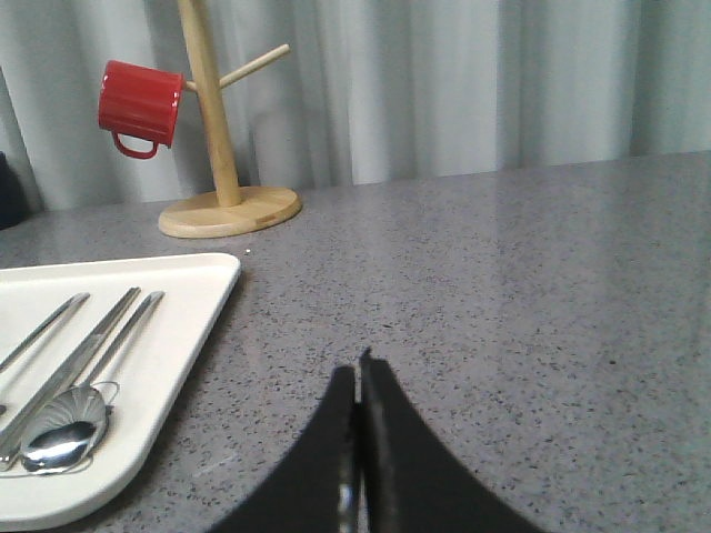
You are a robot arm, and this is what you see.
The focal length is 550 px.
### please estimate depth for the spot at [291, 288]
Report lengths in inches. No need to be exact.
Roughly 16 inches.

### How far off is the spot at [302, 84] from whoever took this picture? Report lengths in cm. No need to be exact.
Depth: 63 centimetres.

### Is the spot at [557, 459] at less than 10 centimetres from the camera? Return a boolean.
false

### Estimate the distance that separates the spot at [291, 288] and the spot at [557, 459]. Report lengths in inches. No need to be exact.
I get 9 inches.

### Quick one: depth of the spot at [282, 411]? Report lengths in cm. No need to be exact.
I'd say 27 centimetres.

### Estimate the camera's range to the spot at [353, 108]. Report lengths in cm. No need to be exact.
About 63 centimetres.

